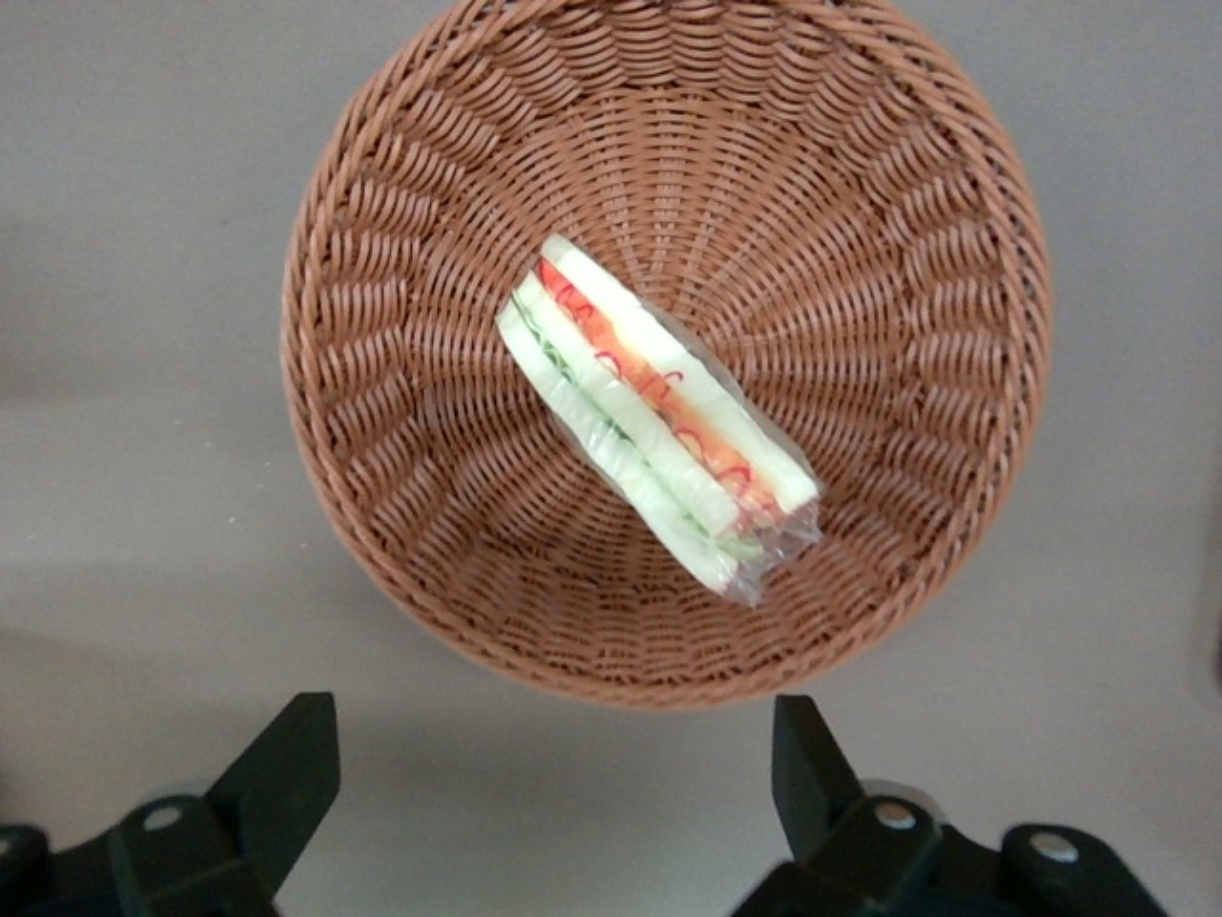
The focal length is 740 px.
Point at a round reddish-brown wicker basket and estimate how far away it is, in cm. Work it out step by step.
Pixel: (411, 213)
Endpoints: (281, 354), (1049, 354)
Apparent size = 1049 − 281 = 768 px
Real size ≈ 29.0 cm
Depth = focal length × real size / apparent size = 740 × 29.0 / 768 = 27.9 cm
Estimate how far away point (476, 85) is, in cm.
26.9
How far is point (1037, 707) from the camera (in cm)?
38.4
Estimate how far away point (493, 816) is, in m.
0.410
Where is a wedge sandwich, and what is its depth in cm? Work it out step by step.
Pixel: (653, 432)
Endpoints: (599, 471), (715, 363)
Apparent size = √((715 − 599)² + (471 − 363)²) = 158 px
Real size ≈ 5.3 cm
Depth = focal length × real size / apparent size = 740 × 5.3 / 158 = 24.8 cm
